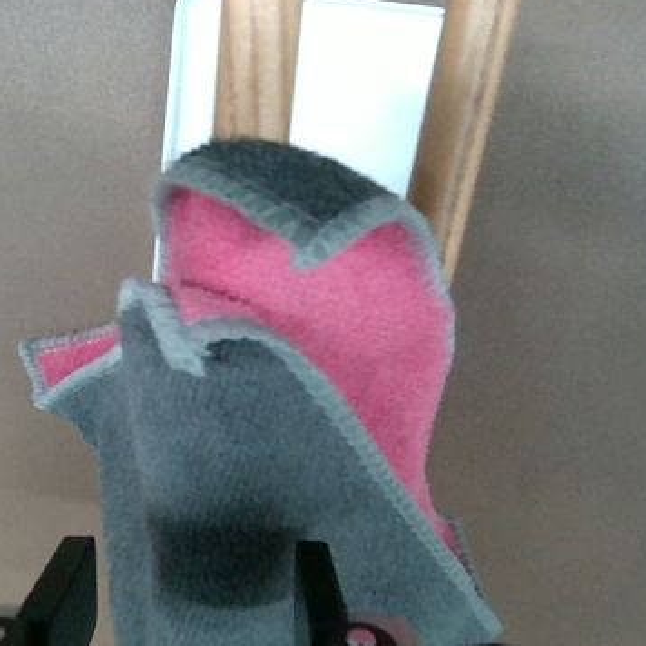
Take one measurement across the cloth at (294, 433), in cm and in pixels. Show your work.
True span ~ 9.1 cm
Endpoints: (102, 497), (443, 384)
Apparent span = sqrt((443 - 102)**2 + (497 - 384)**2) = 359 px
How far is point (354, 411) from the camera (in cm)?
15.0
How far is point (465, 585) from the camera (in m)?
0.174
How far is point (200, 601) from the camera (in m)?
0.157
